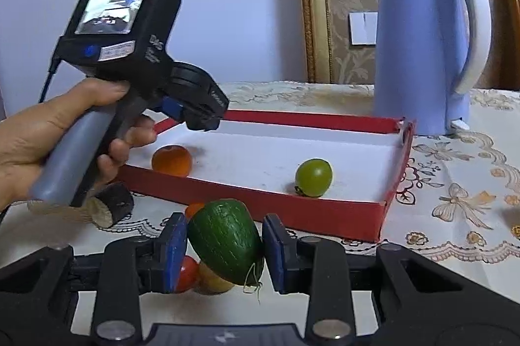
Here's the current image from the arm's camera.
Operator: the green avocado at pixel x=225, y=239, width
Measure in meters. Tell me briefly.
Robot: The true width of the green avocado at pixel x=225, y=239 is 0.024 meters.
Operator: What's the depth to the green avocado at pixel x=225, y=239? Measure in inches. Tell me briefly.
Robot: The green avocado at pixel x=225, y=239 appears at a camera distance of 4.9 inches.
